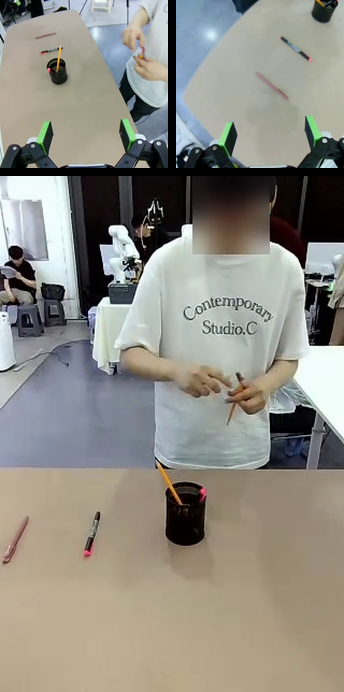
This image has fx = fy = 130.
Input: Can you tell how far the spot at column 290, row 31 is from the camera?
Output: 43.1 centimeters.
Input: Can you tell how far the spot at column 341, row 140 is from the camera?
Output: 8.3 centimeters.
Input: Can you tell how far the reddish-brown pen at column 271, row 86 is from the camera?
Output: 42.0 centimeters.
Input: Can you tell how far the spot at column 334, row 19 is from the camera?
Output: 40.0 centimeters.
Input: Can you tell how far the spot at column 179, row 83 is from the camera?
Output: 167.3 centimeters.
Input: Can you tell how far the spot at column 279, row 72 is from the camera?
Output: 42.4 centimeters.
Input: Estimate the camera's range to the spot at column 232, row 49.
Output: 46.9 centimeters.
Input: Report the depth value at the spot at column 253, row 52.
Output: 45.0 centimeters.
